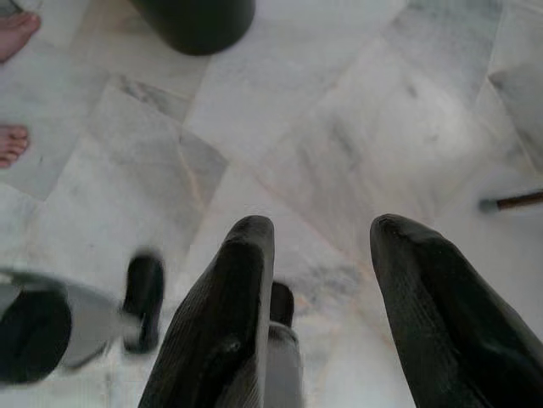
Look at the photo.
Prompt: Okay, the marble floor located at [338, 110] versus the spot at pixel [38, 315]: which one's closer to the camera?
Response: spot at pixel [38, 315]

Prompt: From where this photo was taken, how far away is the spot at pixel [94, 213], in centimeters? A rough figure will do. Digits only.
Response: 72

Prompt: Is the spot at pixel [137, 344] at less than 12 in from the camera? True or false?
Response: False.

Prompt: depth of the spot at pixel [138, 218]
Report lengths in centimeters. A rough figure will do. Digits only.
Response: 71

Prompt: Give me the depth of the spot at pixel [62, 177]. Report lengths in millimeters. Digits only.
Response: 742

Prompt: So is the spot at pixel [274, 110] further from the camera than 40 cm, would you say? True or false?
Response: True.

